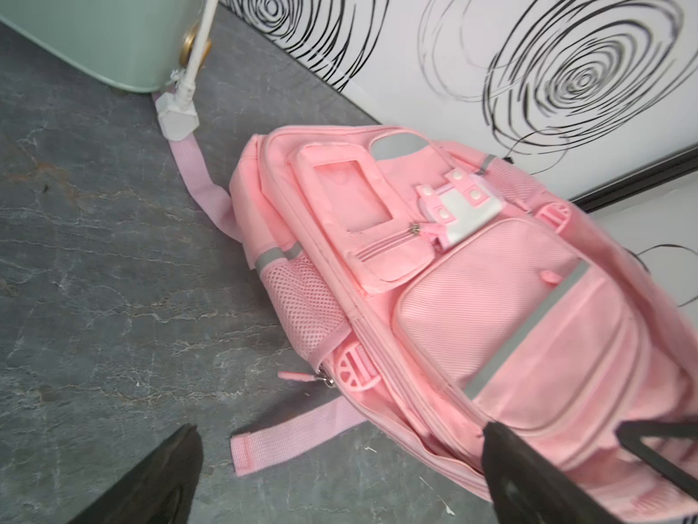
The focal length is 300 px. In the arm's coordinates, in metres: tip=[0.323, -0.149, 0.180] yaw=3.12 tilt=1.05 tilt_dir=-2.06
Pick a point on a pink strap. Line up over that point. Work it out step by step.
Pink strap: at (264, 448)
Where the gripper would land: (195, 421)
Error right in the picture ≈ 0.055 m
Error up in the picture ≈ -0.019 m
Picture right, in the arm's axes = (cos(yaw), sin(yaw)) = (cos(3.12), sin(3.12)) = (-1.000, 0.022)
Picture up, in the arm's axes = (-sin(yaw), cos(yaw)) = (-0.022, -1.000)
Move = error right × picture right + error up × picture up = 0.055 × (-1.000, 0.022) + (-0.019) × (-0.022, -1.000) = (-0.055, 0.020) m
Goal = tip + move = (0.323, -0.149) + (-0.055, 0.020) = (0.268, -0.129) m
Length of the move = √((-0.055)² + 0.020²) = 0.059 m
Lined up to begin with (within 0.02 m)? 0.059 ≥ 0.02, so no
